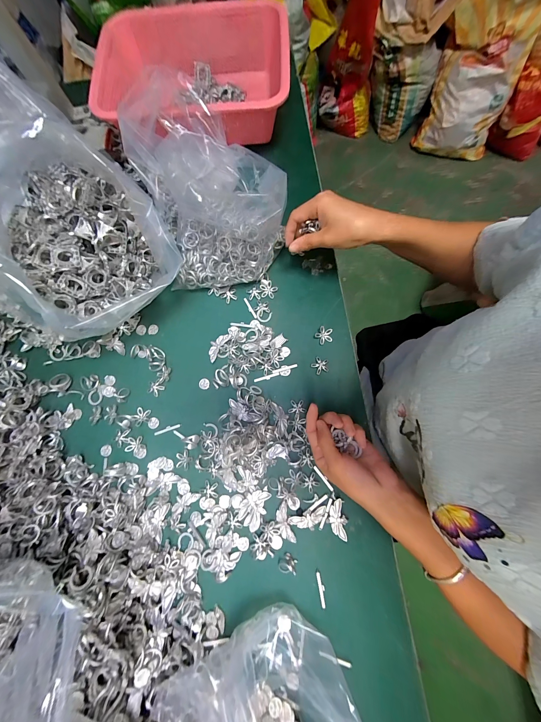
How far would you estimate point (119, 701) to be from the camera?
0.251m

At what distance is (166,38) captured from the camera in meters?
0.448

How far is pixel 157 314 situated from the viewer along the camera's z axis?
392 mm

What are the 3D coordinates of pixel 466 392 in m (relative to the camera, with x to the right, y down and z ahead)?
(0.147, 0.024, 0.193)

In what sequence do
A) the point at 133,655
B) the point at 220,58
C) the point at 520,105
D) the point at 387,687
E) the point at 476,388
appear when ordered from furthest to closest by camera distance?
the point at 520,105 → the point at 220,58 → the point at 387,687 → the point at 133,655 → the point at 476,388

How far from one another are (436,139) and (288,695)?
1.929 m

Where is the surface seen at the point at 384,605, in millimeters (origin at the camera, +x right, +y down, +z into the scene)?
(139, 296, 310)

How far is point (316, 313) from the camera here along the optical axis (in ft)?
1.263

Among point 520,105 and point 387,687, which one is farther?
point 520,105

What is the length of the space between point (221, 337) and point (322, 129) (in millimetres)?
1561

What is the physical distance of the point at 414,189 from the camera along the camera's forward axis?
1321 mm

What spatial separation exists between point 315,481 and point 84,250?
419 millimetres

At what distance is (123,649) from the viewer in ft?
0.873

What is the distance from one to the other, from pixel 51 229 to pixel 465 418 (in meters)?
0.469

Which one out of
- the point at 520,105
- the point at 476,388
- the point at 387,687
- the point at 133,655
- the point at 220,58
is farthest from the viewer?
the point at 520,105

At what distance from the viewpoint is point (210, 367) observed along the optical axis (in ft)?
1.226

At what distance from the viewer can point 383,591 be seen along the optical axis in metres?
0.314

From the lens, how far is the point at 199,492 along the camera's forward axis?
34.0 centimetres

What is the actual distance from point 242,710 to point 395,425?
0.983 ft

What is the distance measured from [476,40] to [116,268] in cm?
170.6

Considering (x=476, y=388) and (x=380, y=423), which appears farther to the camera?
(x=380, y=423)

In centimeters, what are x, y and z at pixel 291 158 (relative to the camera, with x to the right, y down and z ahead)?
(3.7, -36.4, 46.0)

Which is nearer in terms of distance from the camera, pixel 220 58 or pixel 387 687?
pixel 387 687
